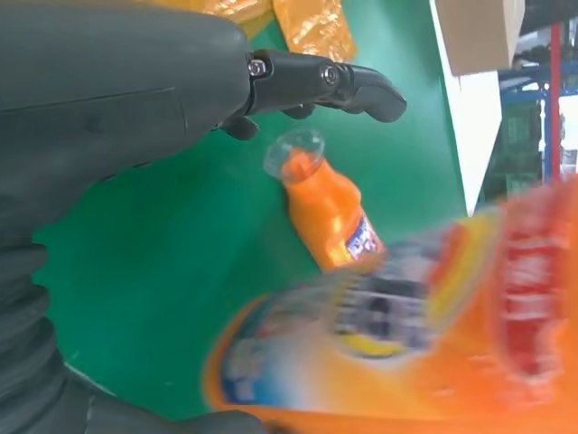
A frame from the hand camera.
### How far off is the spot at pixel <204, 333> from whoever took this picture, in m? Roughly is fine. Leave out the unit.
0.34

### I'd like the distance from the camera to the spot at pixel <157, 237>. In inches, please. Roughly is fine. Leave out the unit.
12

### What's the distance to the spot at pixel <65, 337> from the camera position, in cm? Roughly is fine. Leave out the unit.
25

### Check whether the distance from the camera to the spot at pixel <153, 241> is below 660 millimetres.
Yep

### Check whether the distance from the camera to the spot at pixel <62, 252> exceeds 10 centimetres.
Yep

